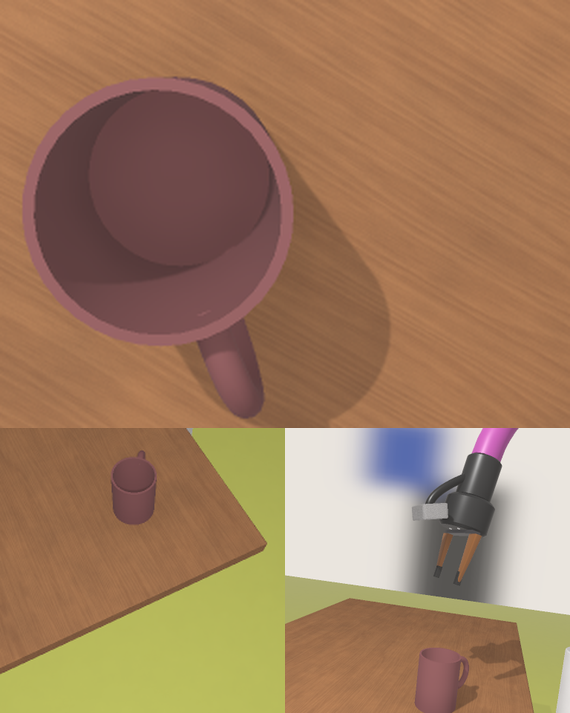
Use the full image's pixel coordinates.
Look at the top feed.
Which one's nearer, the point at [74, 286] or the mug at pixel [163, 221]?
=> That's the point at [74, 286].
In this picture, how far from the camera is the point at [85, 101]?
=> 20.8 centimetres or so.
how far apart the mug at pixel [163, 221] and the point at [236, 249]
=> approx 2.7 centimetres
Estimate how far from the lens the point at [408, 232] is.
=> It's about 30.5 centimetres away.
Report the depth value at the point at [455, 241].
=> Its depth is about 30.7 centimetres.
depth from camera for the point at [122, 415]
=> About 31.0 centimetres.
